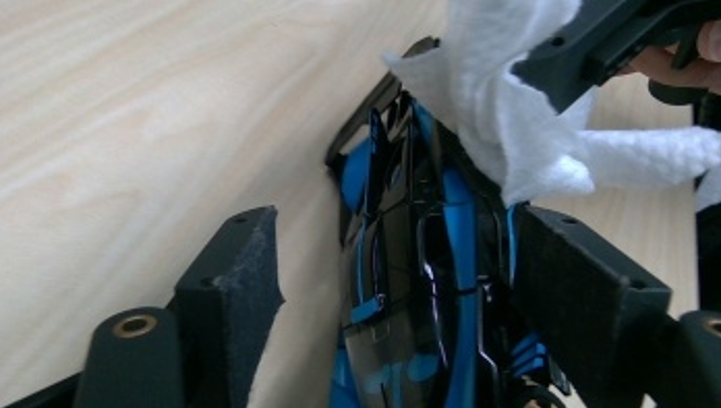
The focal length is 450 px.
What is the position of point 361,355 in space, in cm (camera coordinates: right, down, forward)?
(0.0, 3.7, 11.0)

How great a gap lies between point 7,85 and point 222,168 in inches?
3.09

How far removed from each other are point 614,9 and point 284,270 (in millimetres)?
121

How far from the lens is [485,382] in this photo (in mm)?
84

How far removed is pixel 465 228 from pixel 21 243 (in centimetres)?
12.9

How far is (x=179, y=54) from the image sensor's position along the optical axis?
0.626 feet

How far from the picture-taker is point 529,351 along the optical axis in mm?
86

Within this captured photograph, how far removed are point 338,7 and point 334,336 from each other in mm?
181

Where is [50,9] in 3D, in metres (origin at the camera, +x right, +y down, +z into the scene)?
(-0.125, -0.078, 0.180)

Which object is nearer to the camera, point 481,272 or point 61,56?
point 481,272

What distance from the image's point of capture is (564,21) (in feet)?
0.32

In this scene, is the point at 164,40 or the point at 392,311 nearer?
the point at 392,311

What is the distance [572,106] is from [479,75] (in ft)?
0.09

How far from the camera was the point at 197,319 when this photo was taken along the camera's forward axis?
0.07m

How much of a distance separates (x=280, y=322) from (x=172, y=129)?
0.08 metres

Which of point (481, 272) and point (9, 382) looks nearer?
point (481, 272)

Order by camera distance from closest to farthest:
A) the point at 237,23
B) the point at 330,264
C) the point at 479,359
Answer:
the point at 479,359
the point at 330,264
the point at 237,23

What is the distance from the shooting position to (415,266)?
0.323ft

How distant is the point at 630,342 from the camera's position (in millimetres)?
60

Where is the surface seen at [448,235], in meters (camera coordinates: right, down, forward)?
(0.019, 0.007, 0.097)

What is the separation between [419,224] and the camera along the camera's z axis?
0.10m

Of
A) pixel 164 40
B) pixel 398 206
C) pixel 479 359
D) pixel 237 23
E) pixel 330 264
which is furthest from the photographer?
pixel 237 23

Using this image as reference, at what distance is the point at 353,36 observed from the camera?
9.41 inches
